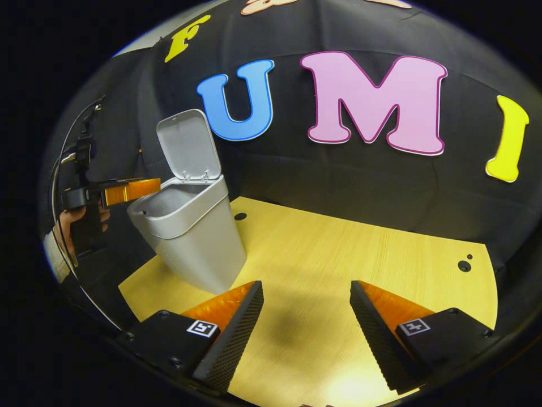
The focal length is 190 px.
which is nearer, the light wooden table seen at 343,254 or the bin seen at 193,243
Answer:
The bin is in front.
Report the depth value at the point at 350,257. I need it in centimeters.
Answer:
Looks like 49.0 cm.
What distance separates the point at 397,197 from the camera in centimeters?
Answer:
The camera is 44.9 cm from the point at 397,197.
